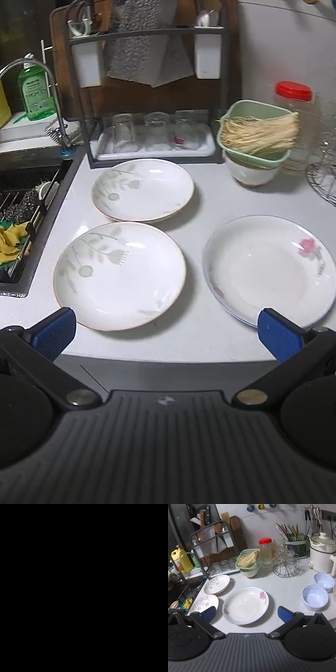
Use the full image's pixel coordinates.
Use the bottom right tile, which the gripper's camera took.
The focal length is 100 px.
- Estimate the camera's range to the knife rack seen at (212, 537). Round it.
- 48 centimetres
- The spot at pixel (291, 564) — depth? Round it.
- 44 centimetres
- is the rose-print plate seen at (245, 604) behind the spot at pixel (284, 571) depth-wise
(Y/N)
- N
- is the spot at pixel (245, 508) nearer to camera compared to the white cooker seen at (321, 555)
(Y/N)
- N
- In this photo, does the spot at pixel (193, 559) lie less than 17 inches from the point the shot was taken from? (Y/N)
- N
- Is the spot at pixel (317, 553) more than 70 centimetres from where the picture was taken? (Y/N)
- N
